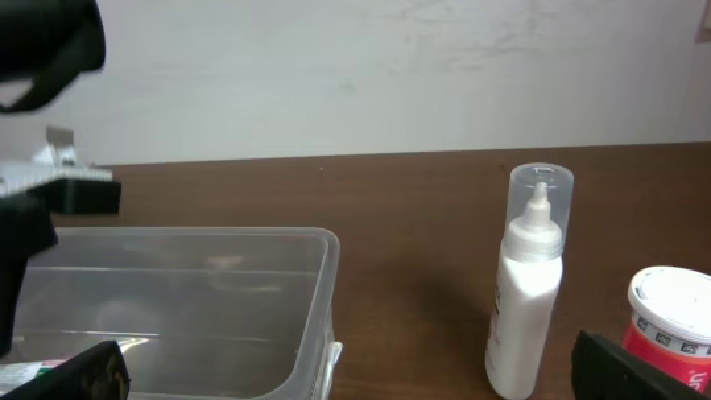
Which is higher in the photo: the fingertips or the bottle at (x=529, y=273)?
the bottle at (x=529, y=273)

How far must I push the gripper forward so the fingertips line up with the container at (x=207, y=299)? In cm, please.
approx. 19.2 cm

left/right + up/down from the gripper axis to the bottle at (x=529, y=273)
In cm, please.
right by 10.2 cm, down by 5.2 cm

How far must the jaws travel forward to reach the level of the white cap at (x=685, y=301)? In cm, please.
approx. 8.2 cm

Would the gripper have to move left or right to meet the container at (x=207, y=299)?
left

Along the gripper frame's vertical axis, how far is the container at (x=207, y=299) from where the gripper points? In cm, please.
down by 12.5 cm

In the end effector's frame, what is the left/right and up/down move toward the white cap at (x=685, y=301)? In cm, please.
right by 15.5 cm, down by 4.4 cm

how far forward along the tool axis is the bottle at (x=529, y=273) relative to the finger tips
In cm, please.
approx. 11.6 cm

